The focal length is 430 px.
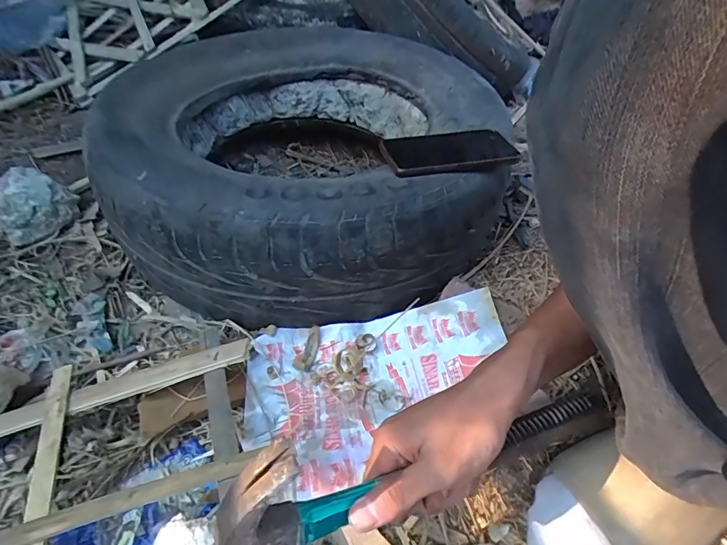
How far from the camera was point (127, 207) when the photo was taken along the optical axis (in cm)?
48.2

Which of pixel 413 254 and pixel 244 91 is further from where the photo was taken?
pixel 244 91

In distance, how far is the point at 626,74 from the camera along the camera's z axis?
0.390 feet

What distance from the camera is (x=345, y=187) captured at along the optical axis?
0.462 meters

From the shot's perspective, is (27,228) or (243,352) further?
(27,228)

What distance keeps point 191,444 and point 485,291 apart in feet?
1.225

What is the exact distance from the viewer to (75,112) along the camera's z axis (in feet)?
3.014

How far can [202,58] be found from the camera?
754 millimetres

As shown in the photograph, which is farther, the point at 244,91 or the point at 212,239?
the point at 244,91

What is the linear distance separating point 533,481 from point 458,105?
50.4 cm

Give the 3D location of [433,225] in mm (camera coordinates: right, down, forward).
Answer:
(78, -52, 485)

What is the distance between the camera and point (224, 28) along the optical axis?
1030 mm

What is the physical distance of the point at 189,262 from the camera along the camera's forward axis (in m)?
0.482

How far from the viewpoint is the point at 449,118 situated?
2.044 ft

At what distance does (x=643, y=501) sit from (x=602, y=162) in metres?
0.347

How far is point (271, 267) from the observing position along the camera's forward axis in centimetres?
46.3

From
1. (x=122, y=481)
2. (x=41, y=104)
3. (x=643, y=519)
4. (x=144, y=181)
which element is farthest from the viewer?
(x=41, y=104)

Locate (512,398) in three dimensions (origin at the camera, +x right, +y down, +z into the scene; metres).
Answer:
(0.102, 0.086, 0.296)

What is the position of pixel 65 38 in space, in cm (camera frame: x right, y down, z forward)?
(-77.5, -60.9, 112.8)

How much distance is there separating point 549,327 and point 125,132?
0.530m

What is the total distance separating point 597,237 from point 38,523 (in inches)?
17.07

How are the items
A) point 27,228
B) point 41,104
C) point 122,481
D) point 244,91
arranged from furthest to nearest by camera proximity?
point 41,104, point 244,91, point 27,228, point 122,481

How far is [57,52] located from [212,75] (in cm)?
76.0
